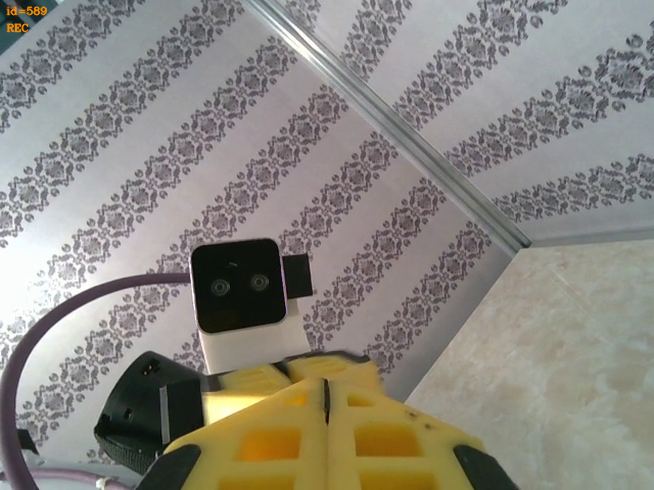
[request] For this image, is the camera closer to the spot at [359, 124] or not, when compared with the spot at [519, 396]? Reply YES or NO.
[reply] NO
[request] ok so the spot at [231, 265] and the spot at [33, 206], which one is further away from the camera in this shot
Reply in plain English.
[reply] The spot at [33, 206] is farther.
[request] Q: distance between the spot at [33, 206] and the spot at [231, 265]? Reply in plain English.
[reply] approx 68.6 cm
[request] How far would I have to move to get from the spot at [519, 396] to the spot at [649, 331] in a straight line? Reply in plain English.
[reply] My estimate is 16.6 cm.
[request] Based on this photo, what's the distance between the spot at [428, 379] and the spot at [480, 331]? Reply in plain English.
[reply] That's roughly 12.7 cm.
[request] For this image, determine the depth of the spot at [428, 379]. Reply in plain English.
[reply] It's 72.1 cm away.
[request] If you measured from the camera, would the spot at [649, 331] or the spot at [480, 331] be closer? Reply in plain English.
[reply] The spot at [649, 331], I think.
